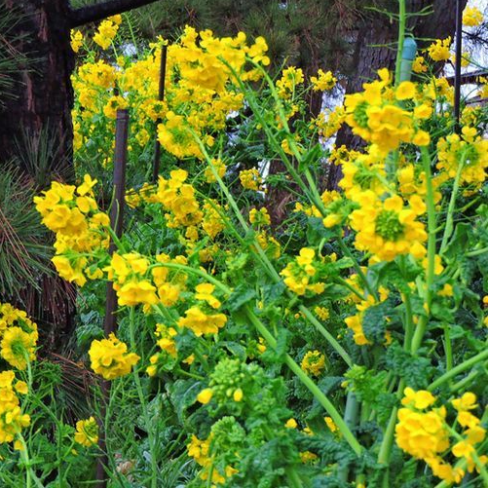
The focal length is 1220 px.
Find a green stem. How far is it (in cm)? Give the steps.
Pixel: (266, 260)
Endpoints: (192, 133), (350, 365)
Size in the image = √((350 − 192)² + (365 − 133)²) = 281 px
Physical size ≈ 49.6 cm
Distance from the camera = focal length × physical size ÷ size in the image = 1220 × 49.6 ÷ 281 = 215.3 cm
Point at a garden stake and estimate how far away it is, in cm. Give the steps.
Pixel: (111, 290)
Endpoints: (99, 486), (123, 109)
Size in the image = √((123 − 99)² + (486 − 109)²) = 378 px
Physical size ≈ 76.3 cm
Distance from the camera = focal length × physical size ÷ size in the image = 1220 × 76.3 ÷ 378 = 246.3 cm
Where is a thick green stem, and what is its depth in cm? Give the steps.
Pixel: (429, 252)
Endpoints: (413, 354), (427, 149)
Size in the image = √((427 − 413)² + (354 − 149)²) = 205 px
Physical size ≈ 33.2 cm
Distance from the camera = focal length × physical size ÷ size in the image = 1220 × 33.2 ÷ 205 = 197.6 cm
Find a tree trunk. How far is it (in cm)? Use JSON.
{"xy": [421, 28], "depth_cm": 495.5}
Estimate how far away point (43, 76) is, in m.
2.897
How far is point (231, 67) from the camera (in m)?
2.114
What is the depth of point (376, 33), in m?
4.959
